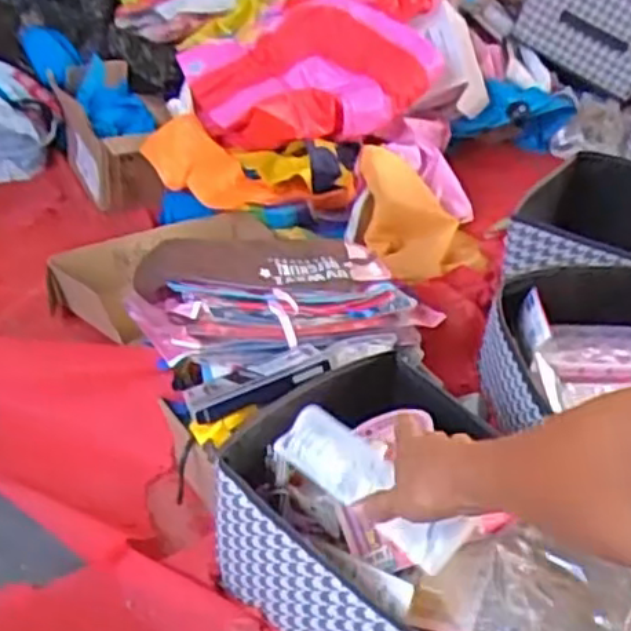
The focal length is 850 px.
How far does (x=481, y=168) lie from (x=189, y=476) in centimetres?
104.2

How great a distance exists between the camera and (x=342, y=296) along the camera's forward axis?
104.0 cm

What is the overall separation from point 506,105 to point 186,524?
3.763 feet

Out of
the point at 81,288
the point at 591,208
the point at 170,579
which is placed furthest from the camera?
the point at 591,208

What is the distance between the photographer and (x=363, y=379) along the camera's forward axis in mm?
905

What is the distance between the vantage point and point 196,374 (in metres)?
1.006

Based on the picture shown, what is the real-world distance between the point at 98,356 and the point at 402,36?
0.890m

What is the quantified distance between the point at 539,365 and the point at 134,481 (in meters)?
0.502

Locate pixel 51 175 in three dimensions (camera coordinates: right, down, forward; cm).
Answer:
(-49.1, -25.9, 159.1)

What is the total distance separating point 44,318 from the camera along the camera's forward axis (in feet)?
3.974

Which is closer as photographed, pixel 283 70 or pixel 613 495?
pixel 613 495

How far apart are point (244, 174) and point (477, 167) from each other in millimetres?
538

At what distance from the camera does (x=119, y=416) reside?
1019mm

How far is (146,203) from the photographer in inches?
55.97

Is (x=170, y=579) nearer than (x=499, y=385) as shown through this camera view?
Yes

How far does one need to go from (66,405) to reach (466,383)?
54.3cm

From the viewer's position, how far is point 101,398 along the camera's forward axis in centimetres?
102.0

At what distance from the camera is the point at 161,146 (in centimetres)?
134.3

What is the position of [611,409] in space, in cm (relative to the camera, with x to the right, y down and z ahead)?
(11.5, 3.7, 33.6)

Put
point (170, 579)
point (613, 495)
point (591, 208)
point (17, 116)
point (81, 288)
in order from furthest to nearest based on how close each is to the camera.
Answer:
point (17, 116) > point (591, 208) > point (81, 288) > point (170, 579) > point (613, 495)

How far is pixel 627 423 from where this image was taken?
32.4cm

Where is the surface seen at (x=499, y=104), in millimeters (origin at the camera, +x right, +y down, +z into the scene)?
(364, -418, 1732)
